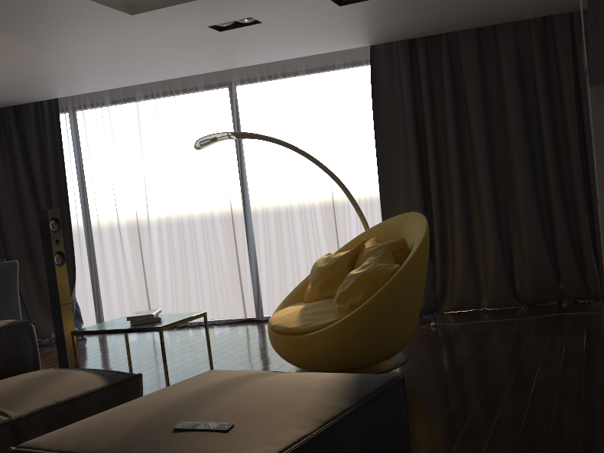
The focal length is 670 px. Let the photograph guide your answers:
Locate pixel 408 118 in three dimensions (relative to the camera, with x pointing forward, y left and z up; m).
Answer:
(6.03, -0.96, 0.98)

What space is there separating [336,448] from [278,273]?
15.7 feet

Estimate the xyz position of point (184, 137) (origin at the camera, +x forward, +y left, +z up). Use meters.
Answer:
(7.17, 1.21, 0.92)

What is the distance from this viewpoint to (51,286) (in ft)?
13.8

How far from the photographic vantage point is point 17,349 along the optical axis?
3.72 m

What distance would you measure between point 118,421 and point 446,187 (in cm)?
429

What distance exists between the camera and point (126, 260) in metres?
7.46

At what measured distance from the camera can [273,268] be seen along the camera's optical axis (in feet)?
22.8

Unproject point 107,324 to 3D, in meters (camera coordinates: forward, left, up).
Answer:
(4.03, 1.13, -0.57)

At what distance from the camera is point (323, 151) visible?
6.73 m

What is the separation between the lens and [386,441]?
2.49 metres

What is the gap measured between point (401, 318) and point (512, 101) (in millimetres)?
2671

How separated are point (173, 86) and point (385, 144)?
2.42m

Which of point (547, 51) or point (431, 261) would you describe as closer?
point (547, 51)

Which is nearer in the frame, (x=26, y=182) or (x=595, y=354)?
(x=595, y=354)

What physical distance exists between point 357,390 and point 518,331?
286 cm

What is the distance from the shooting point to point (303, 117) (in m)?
6.75

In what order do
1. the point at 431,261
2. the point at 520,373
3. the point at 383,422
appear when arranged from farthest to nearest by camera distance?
the point at 431,261
the point at 520,373
the point at 383,422

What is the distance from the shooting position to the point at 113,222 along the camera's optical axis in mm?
7521

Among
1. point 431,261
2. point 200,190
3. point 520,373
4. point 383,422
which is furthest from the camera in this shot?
point 200,190

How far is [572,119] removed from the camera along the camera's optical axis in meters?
5.57

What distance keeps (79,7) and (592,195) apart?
421 centimetres

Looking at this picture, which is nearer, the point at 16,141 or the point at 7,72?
the point at 7,72
